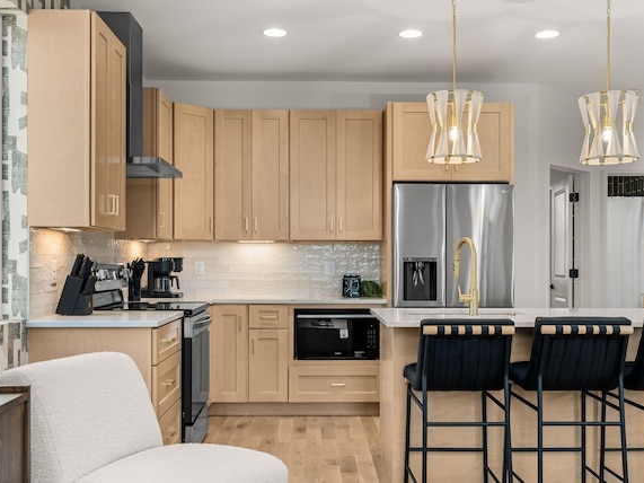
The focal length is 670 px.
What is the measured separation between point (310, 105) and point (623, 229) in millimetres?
4444

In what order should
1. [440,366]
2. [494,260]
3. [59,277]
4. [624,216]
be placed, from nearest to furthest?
1. [440,366]
2. [59,277]
3. [494,260]
4. [624,216]

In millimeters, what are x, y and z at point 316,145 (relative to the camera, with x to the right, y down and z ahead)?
(-46, -779, 5394)

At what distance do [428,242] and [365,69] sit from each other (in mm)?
1467

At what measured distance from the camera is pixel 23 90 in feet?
10.8

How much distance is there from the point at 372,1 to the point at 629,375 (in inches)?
96.4

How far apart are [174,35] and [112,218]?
1499 millimetres

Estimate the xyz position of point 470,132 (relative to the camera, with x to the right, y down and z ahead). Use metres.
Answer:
(0.76, -0.55, 3.40)

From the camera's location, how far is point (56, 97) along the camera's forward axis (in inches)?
130

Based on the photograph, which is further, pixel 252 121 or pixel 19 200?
pixel 252 121

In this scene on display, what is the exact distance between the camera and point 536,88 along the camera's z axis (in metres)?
5.71

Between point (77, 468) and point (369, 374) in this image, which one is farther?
point (369, 374)

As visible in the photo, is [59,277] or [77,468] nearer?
[77,468]

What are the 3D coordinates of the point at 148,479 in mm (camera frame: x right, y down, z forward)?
(-541, 740, 2077)

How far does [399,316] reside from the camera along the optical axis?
135 inches

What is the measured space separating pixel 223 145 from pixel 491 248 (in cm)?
226

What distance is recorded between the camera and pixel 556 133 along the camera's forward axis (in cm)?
584

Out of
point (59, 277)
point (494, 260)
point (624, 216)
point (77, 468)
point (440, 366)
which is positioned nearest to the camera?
point (77, 468)

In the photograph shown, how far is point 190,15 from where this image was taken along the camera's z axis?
13.5ft

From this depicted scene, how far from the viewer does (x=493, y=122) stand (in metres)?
5.16

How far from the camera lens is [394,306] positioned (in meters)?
5.05

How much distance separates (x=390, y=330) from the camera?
3381 mm

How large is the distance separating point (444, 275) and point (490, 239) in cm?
44
